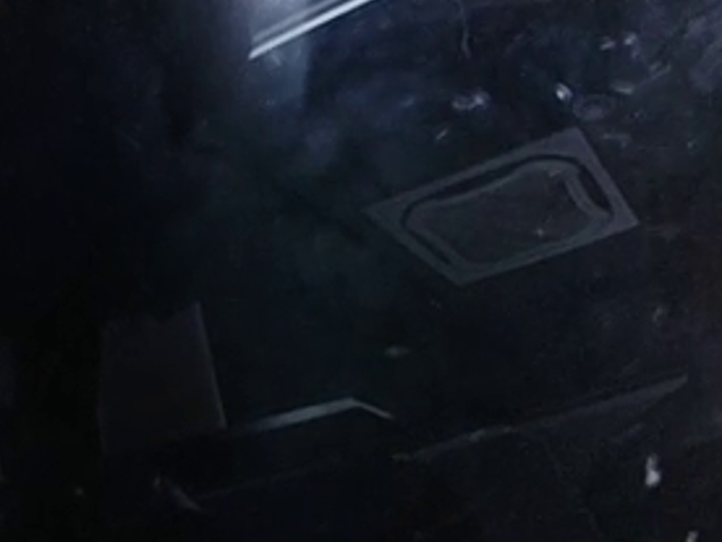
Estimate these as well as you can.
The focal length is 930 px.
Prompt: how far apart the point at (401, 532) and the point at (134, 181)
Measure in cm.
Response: About 2.8 centimeters

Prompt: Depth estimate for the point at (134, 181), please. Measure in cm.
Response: About 4.8 centimeters

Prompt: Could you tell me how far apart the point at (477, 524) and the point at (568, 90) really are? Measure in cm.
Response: About 2.8 centimeters

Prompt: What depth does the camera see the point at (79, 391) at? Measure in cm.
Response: About 5.1 centimeters

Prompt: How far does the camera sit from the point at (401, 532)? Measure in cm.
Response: About 5.8 centimeters

